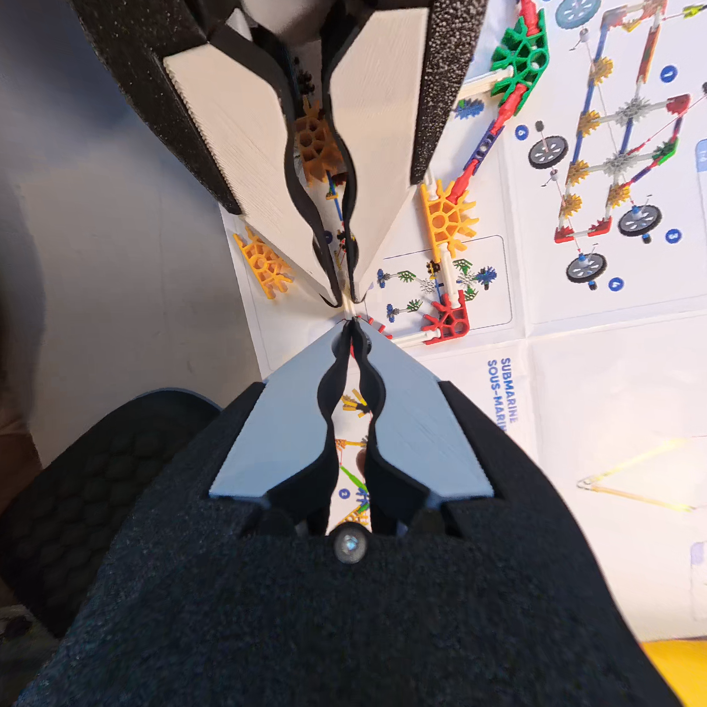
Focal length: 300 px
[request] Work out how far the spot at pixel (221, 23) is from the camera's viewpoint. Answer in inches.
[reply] 2.8 in
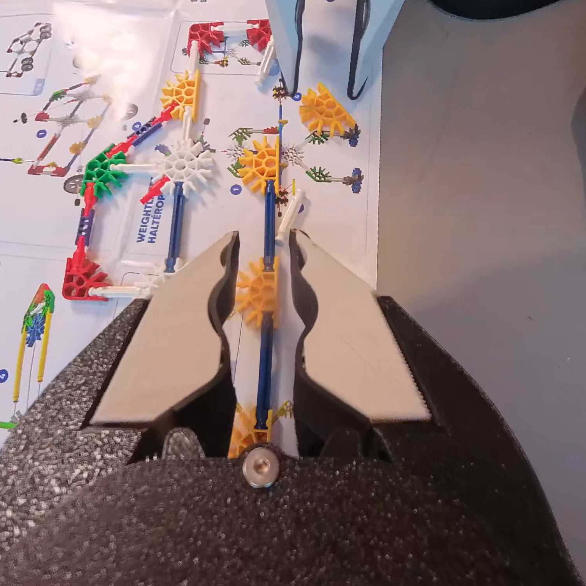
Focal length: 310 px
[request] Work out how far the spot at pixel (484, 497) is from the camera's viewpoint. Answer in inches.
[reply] 2.3 in
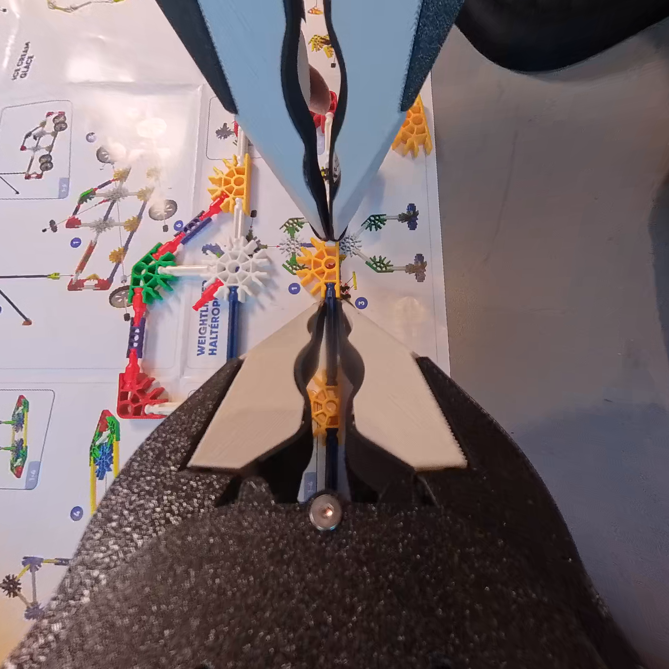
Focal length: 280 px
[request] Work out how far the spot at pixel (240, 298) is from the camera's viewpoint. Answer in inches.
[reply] 6.0 in
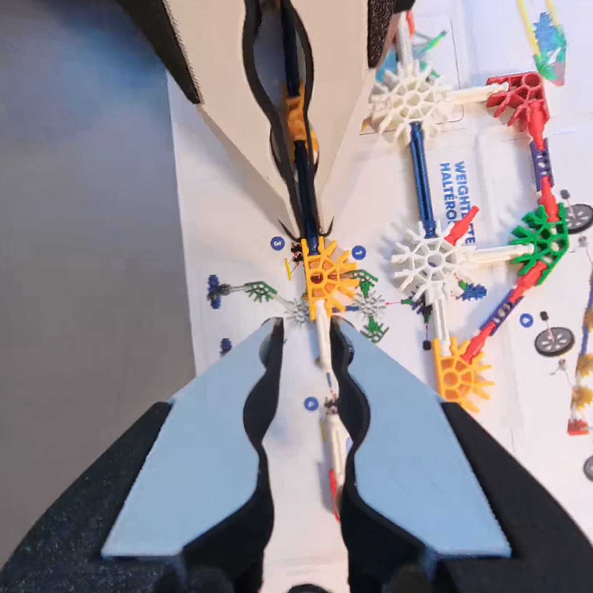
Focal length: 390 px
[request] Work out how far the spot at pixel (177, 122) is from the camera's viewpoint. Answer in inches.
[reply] 8.2 in
